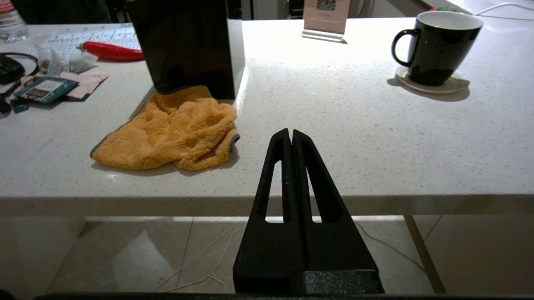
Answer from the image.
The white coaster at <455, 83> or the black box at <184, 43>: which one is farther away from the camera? The white coaster.
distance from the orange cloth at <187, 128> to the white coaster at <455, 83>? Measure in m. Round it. Approximately 0.46 meters.
